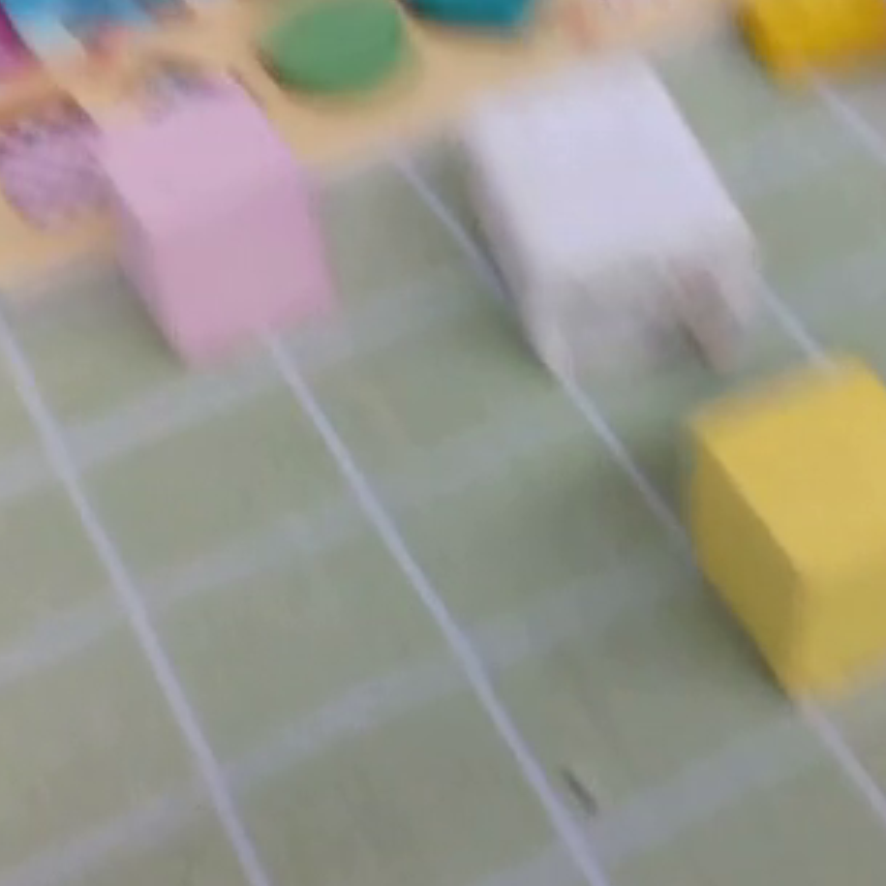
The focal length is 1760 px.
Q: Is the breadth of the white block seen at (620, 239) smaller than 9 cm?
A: Yes
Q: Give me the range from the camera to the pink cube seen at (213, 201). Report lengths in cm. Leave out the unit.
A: 34.8
